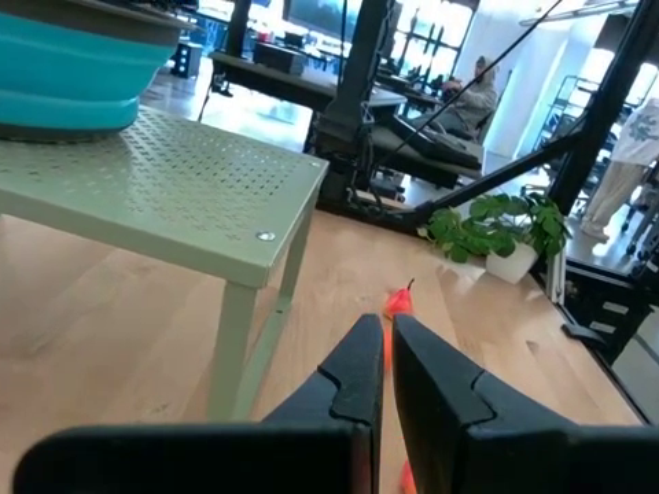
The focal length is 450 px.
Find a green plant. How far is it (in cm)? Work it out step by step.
Location: (511, 220)
Opposite edges: (419, 231), (563, 222)
Size in the image = sqrt((563 - 419)^2 + (231 - 222)^2) = 144 px
Actual size: about 21.7 cm
Distance = focal length * actual size / size in the image = 450 * 21.7 / 144 = 67.8 cm
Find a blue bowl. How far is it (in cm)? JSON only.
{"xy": [11, 74], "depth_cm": 21.5}
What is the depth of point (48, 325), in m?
0.34
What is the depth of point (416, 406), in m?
0.08
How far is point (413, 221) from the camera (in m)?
0.75
